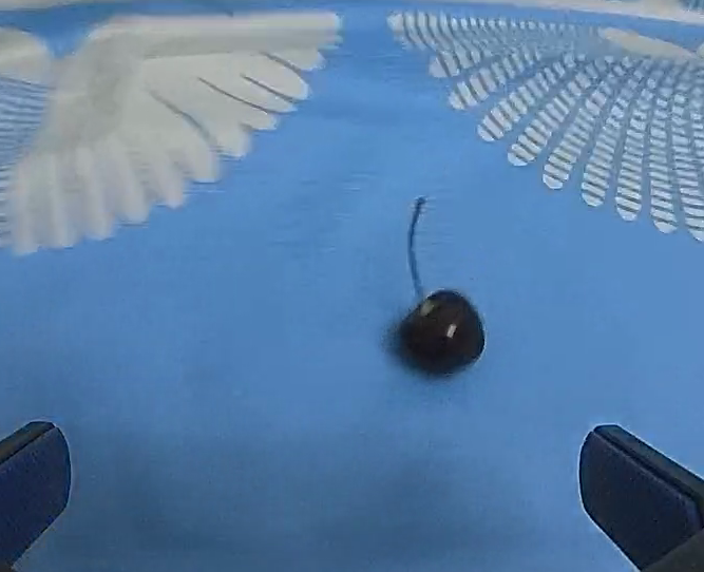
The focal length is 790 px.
camera to the surface at (515, 145) longer than camera to the dark cherry at (439, 345)? yes
camera to the blue sheet at (247, 382) longer than camera to the surface at (309, 183)? no
camera to the surface at (462, 152) longer than camera to the surface at (578, 444)? yes
camera to the surface at (391, 456) longer than camera to the surface at (534, 90)? no
Can you tell how far the surface at (124, 12) is from the camera? Tell me briefly. 33.1 centimetres from the camera.
